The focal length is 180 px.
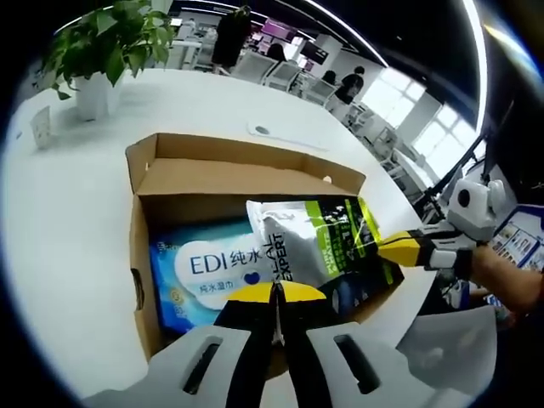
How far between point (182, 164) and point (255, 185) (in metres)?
0.114

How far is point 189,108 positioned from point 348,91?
3397 millimetres

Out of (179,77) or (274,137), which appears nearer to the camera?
(274,137)

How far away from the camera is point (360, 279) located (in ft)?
0.515

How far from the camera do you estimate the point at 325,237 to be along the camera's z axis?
0.156 meters

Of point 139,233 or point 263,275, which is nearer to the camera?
point 139,233

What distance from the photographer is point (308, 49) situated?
2.654 metres

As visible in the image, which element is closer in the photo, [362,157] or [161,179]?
[161,179]

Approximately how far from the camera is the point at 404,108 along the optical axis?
367.4 centimetres

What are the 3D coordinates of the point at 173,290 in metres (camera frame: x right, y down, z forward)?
(-0.098, 0.083, 0.133)

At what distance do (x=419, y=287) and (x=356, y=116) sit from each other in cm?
474.0

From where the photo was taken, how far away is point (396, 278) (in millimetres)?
184

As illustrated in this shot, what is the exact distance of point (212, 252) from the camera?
0.167m

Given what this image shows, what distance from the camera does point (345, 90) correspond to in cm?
277.6

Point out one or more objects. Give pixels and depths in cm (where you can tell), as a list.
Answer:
- blue wipes pack (205, 273): 15.4 cm
- white worktop (76, 221)
- potted plant (102, 51)
- green pouch (314, 242): 14.7 cm
- shoe box (246, 174)

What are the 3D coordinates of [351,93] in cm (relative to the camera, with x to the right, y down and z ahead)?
(141.2, -211.3, 280.5)

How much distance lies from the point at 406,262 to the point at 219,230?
0.670 ft

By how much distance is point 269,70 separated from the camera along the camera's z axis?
67.23 inches
